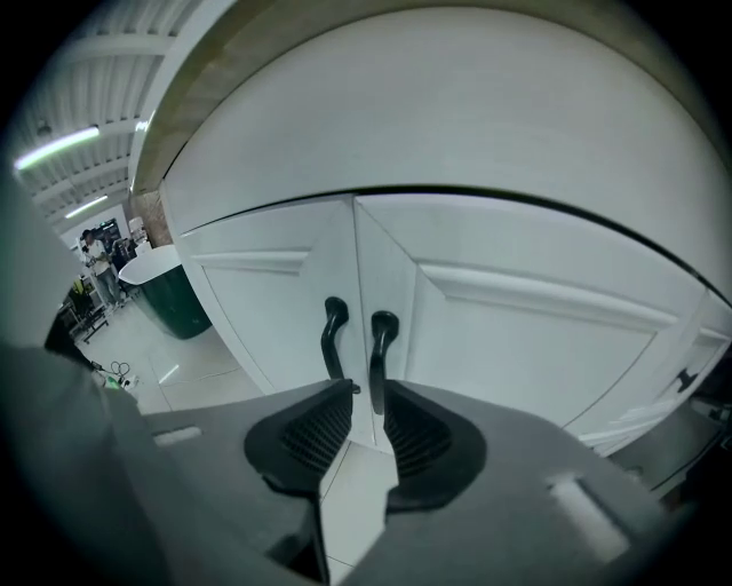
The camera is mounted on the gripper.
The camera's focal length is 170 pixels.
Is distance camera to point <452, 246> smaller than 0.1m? yes
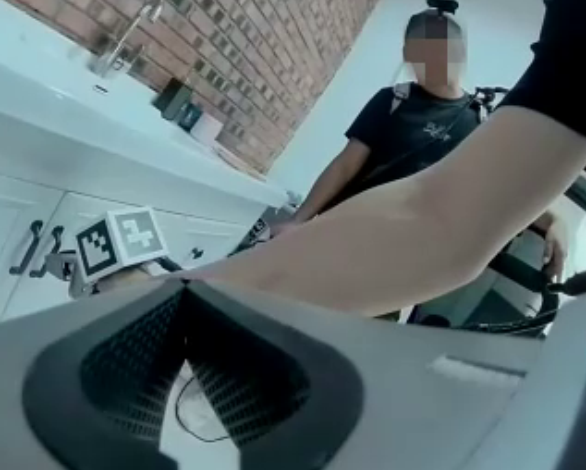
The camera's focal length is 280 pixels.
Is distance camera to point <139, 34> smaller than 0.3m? no
